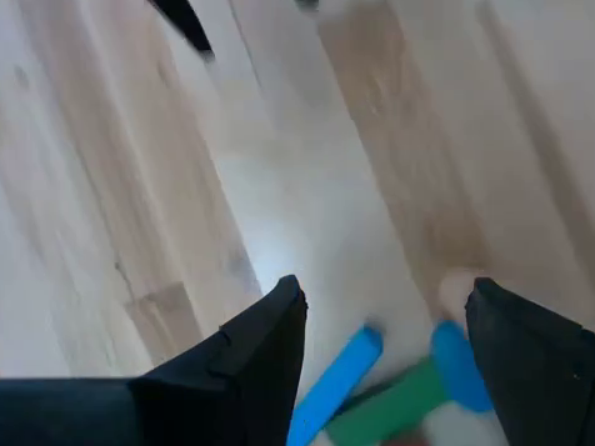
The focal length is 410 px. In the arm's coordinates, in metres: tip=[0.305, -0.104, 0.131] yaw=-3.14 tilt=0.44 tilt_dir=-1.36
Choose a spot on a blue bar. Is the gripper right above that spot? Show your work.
Blue bar: at (338, 382)
Where the gripper would land: (387, 279)
Offset right in the picture ≈ -0.026 m
Offset up in the picture ≈ -0.054 m
Picture right, in the arm's axes = (cos(yaw), sin(yaw)) = (cos(-3.14), sin(-3.14)) = (-1.000, -0.002)
Picture up, in the arm's axes = (-sin(yaw), cos(yaw)) = (0.002, -1.000)
Move = offset right × picture right + offset up × picture up = -0.026 × (-1.000, -0.002) + (-0.054) × (0.002, -1.000) = (0.026, 0.054) m
Goal = tip + move = (0.305, -0.104) + (0.026, 0.054) = (0.331, -0.050) m
Distance to move = √(0.026² + 0.054²) = 0.060 m
Lined up (within 0.02 m)? 0.060 ≥ 0.02, so no
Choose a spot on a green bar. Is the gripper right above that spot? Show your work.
Green bar: at (394, 400)
Where the gripper would land: (387, 279)
Offset right in the picture ≈ 0.003 m
Offset up in the picture ≈ -0.065 m
Picture right, in the arm's axes = (cos(yaw), sin(yaw)) = (cos(-3.14), sin(-3.14)) = (-1.000, -0.002)
Picture up, in the arm's axes = (-sin(yaw), cos(yaw)) = (0.002, -1.000)
Move = offset right × picture right + offset up × picture up = 0.003 × (-1.000, -0.002) + (-0.065) × (0.002, -1.000) = (-0.003, 0.065) m
Goal = tip + move = (0.305, -0.104) + (-0.003, 0.065) = (0.302, -0.039) m
Distance to move = √((-0.003)² + 0.065²) = 0.065 m
Lined up (within 0.02 m)? 0.065 ≥ 0.02, so no
